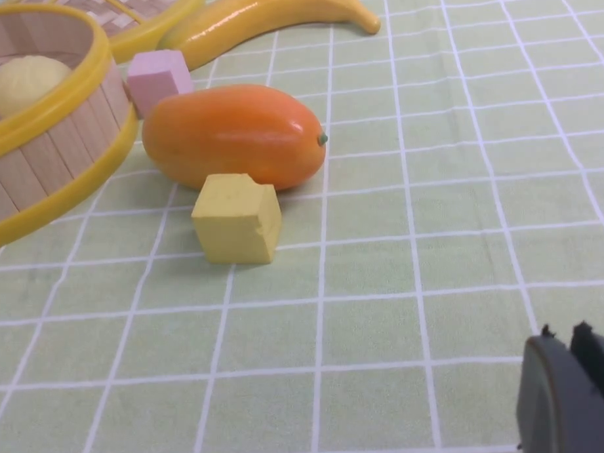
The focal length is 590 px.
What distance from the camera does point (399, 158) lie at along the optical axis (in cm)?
35.0

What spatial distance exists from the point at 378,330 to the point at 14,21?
1.257ft

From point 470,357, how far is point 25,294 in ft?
0.783

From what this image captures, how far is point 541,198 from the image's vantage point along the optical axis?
30.3cm

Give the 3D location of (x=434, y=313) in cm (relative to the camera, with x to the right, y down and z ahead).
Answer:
(6.0, 4.0, 26.8)

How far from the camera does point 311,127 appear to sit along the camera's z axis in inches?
12.69

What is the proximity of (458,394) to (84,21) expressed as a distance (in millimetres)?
357

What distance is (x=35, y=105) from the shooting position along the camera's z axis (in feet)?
1.139

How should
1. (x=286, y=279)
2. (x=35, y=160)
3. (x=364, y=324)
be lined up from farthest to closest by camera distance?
(x=35, y=160) > (x=286, y=279) > (x=364, y=324)

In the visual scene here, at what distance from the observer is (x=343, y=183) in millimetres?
345

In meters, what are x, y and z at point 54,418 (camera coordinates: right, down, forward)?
(-0.111, 0.086, 0.273)

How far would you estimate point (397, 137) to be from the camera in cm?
36.4

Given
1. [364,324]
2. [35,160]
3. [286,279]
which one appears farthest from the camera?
[35,160]

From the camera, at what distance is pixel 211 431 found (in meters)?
0.251

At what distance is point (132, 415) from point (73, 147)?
17.9 cm

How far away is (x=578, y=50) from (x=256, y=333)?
28.5cm

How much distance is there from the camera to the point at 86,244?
35.2 cm

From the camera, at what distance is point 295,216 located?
1.092 ft

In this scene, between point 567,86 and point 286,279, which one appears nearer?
point 286,279

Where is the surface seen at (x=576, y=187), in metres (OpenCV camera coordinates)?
(0.142, -0.020, 0.304)

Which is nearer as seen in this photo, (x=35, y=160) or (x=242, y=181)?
(x=242, y=181)

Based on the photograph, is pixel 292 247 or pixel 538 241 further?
pixel 292 247

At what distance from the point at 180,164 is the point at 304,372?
0.483ft
